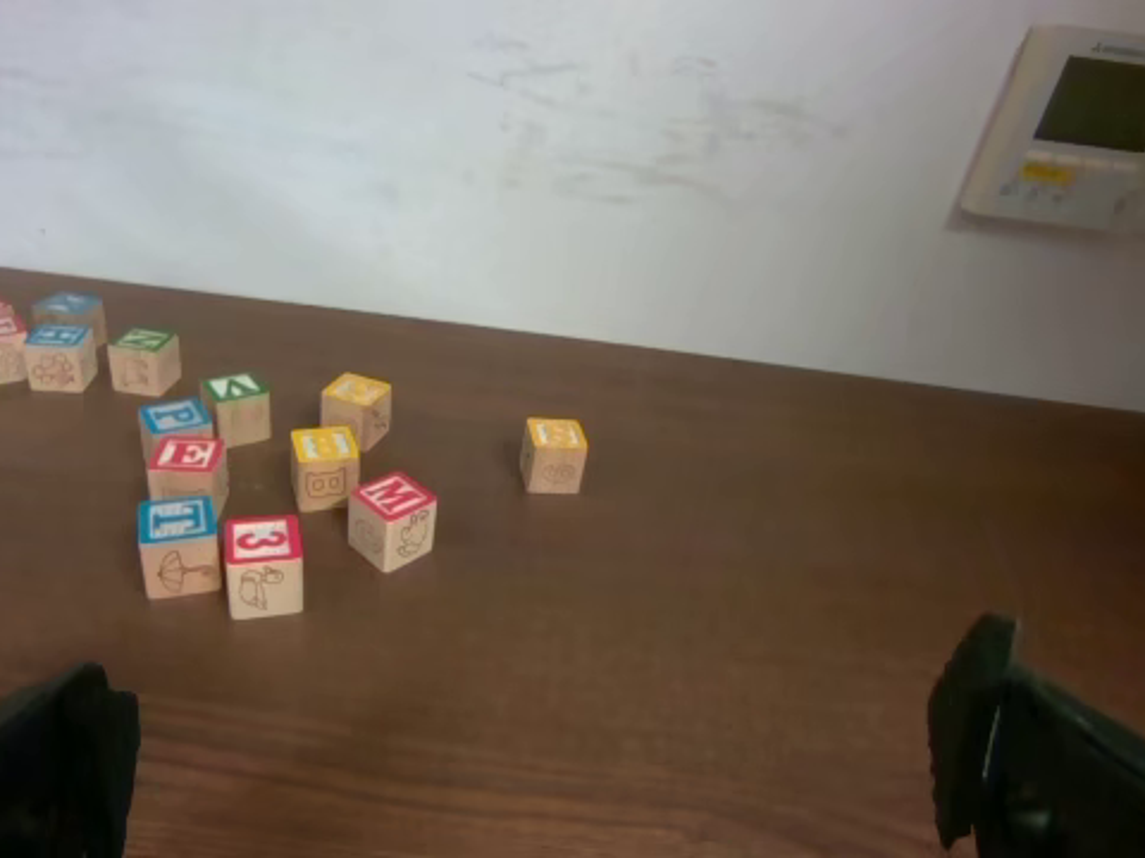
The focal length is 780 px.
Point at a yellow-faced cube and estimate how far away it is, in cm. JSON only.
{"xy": [325, 451], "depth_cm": 38.9}
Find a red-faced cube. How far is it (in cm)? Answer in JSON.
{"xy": [187, 465], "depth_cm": 36.4}
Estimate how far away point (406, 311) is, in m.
0.621
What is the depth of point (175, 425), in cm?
39.1
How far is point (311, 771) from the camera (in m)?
0.270
